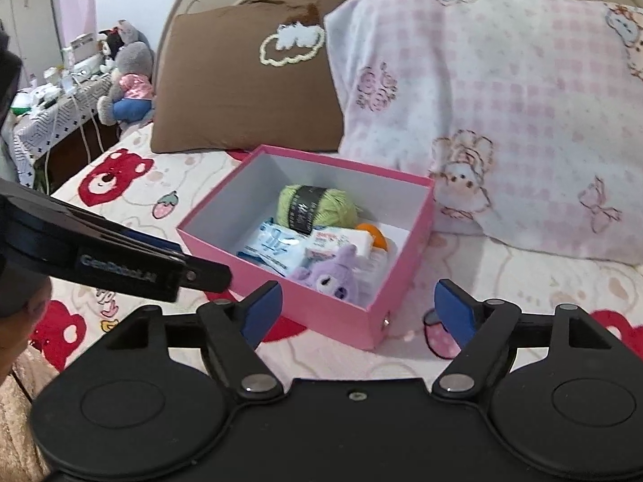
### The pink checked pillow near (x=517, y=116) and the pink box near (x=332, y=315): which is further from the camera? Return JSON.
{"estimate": "pink checked pillow"}

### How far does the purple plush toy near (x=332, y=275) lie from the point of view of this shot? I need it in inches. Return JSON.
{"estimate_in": 15.2}

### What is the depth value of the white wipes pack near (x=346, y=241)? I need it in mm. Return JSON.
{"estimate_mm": 429}

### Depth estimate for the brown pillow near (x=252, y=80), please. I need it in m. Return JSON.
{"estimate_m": 0.619}

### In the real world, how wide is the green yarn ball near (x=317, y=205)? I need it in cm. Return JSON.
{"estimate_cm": 5.9}

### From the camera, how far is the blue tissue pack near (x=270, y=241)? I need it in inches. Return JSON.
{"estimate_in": 18.8}

